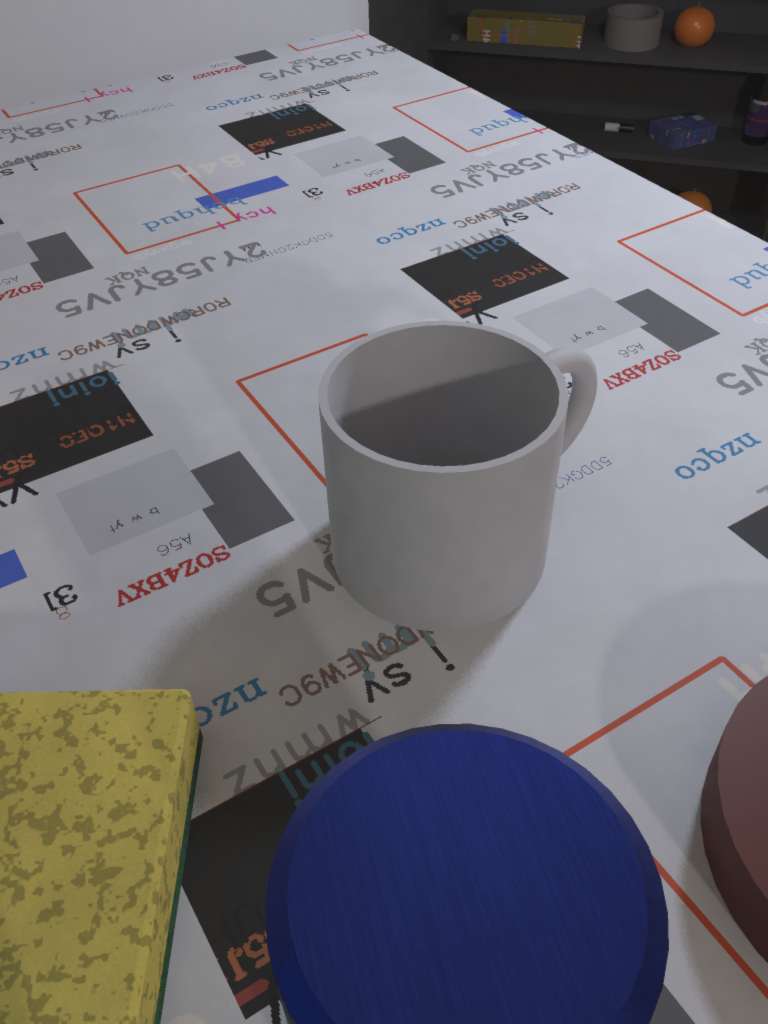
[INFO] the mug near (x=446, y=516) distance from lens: 0.30m.
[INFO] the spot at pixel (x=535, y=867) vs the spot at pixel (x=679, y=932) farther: The spot at pixel (x=679, y=932).
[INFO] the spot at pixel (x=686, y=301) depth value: 0.50m.
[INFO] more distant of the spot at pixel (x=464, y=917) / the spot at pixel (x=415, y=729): The spot at pixel (x=415, y=729).
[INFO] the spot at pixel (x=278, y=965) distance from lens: 0.15m.
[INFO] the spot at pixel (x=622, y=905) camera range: 0.15m.
